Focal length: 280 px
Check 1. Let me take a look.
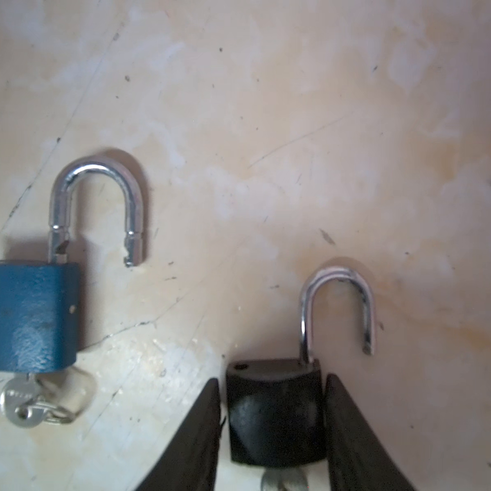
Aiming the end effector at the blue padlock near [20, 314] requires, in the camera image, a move up.
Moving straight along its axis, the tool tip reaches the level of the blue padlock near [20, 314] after one centimetre.
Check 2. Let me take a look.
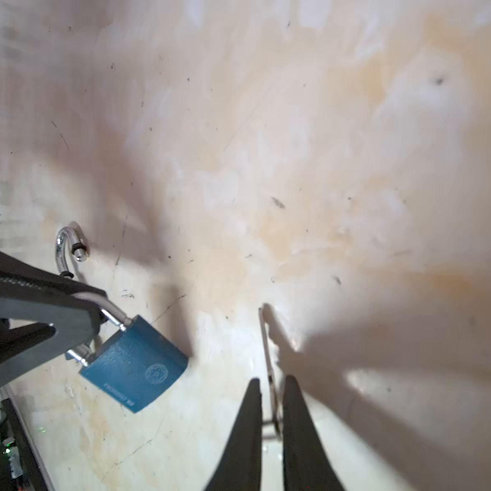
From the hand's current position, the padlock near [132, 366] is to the left.
